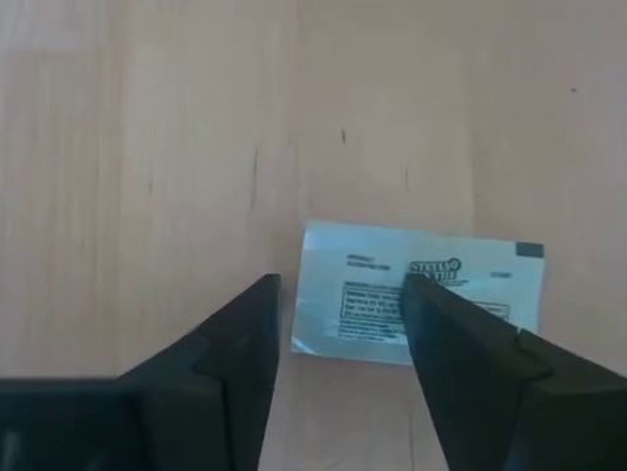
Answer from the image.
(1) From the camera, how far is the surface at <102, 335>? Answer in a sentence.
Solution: The camera is 3.8 in from the surface at <102, 335>.
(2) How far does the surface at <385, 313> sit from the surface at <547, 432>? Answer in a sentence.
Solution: They're about 1.8 in apart.
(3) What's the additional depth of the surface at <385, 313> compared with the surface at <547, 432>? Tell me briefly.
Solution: 1.7 in behind.
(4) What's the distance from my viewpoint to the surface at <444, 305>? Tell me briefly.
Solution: 3.4 in from the camera.
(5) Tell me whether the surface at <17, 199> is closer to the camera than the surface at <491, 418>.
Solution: no
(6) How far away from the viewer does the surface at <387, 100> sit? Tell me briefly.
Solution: Depth: 4.0 in.
